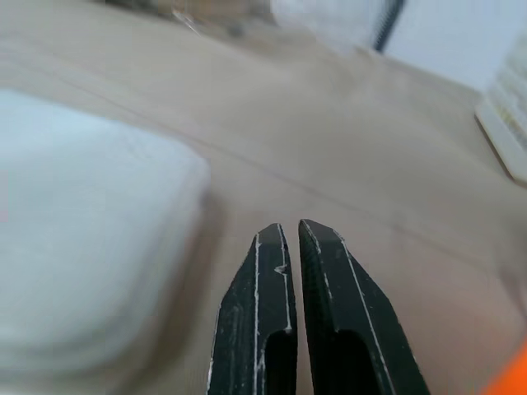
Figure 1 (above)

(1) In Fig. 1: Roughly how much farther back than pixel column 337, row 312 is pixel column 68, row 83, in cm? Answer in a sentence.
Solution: Taking pixel column 337, row 312 as the reference, pixel column 68, row 83 is farther away by 16.1 centimetres.
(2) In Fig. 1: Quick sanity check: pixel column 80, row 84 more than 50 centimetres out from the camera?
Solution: no
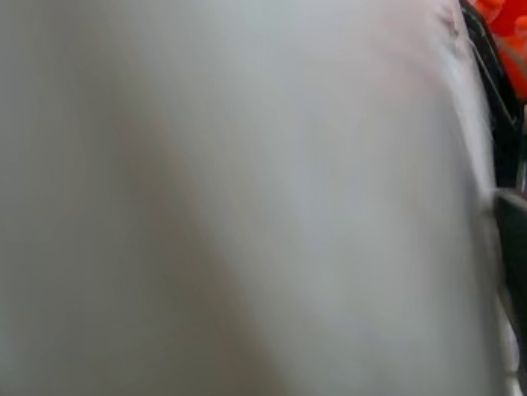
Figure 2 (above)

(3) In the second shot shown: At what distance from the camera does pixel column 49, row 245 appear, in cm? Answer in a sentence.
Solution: Looking through the camera, pixel column 49, row 245 is about 7.2 centimetres away.
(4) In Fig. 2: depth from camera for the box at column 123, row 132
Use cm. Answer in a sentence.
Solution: The box at column 123, row 132 sits 7.5 centimetres from the camera.
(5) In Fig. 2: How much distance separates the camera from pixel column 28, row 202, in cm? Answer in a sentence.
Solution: The camera is separated from pixel column 28, row 202 by 7.1 centimetres.
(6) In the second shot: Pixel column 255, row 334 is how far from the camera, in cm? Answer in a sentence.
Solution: Pixel column 255, row 334 sits 6.3 centimetres from the camera.
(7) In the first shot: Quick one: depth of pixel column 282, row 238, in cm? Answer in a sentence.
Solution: The z-distance from the camera to pixel column 282, row 238 is 8.4 centimetres.
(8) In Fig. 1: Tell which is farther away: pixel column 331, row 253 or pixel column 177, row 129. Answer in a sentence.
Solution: Comparing pixel column 177, row 129 and pixel column 331, row 253, the more distant object is pixel column 177, row 129.
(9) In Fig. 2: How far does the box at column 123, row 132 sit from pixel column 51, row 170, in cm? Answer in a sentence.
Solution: The box at column 123, row 132 lies at a distance from pixel column 51, row 170 of about 1.0 centimetres.
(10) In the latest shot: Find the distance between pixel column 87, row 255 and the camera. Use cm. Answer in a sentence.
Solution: The depth of pixel column 87, row 255 is 7.2 centimetres.
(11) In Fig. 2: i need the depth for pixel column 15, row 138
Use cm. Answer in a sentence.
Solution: From where the picture was taken, pixel column 15, row 138 is about 6.9 centimetres away.
